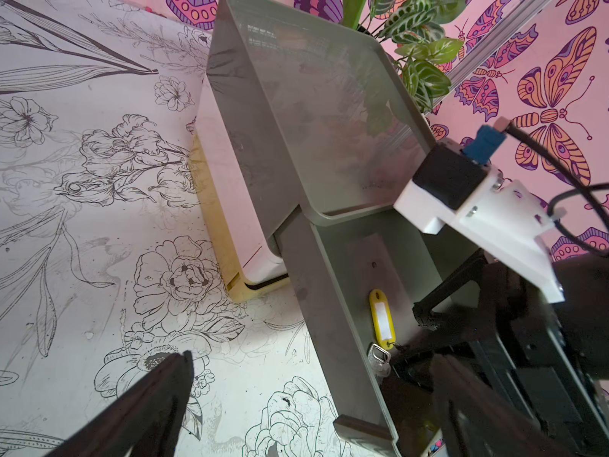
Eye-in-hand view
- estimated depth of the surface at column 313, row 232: 0.163 meters
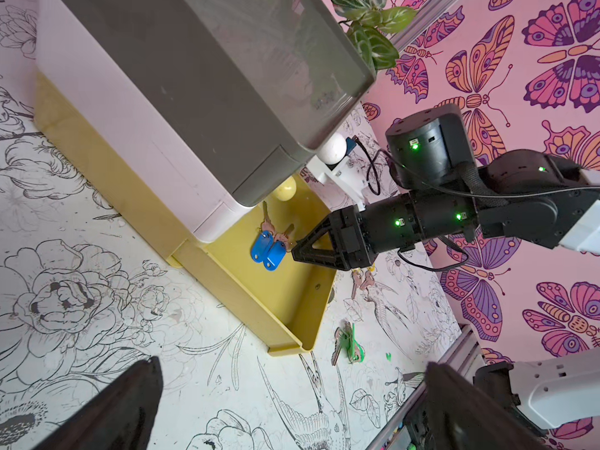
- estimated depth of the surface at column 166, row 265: 0.297 meters
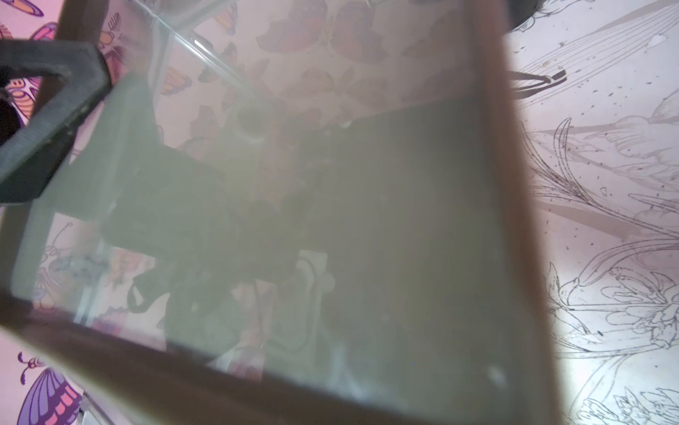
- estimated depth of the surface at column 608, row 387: 0.154 meters
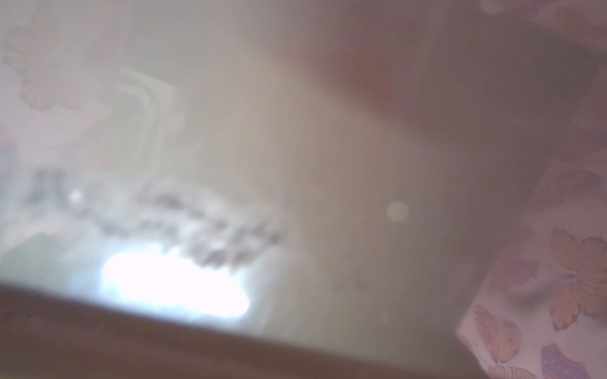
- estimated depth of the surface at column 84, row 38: 0.244 meters
